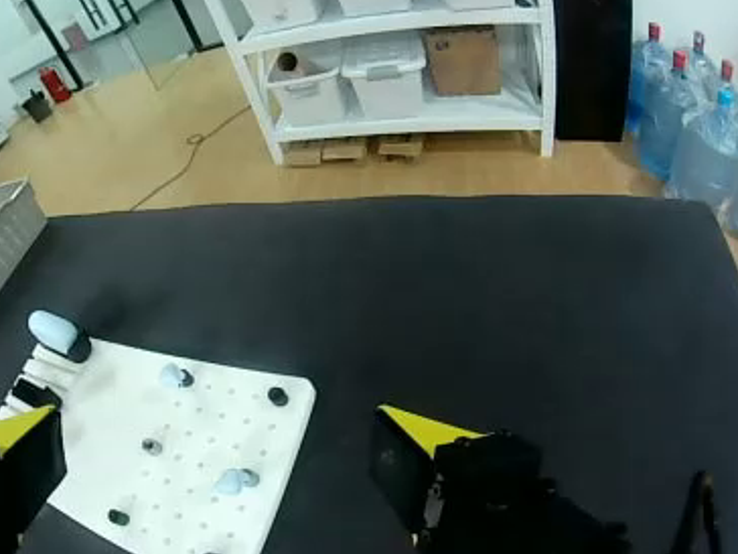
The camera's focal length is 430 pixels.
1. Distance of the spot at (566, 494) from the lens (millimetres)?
approx. 225 millimetres
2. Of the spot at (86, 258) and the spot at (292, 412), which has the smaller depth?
the spot at (292, 412)
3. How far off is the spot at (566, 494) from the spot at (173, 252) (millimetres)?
approx. 414 millimetres
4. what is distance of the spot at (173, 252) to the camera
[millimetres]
approx. 410 millimetres
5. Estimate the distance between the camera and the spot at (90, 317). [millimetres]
approx. 366 millimetres
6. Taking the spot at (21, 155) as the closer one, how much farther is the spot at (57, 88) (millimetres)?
approx. 609 millimetres
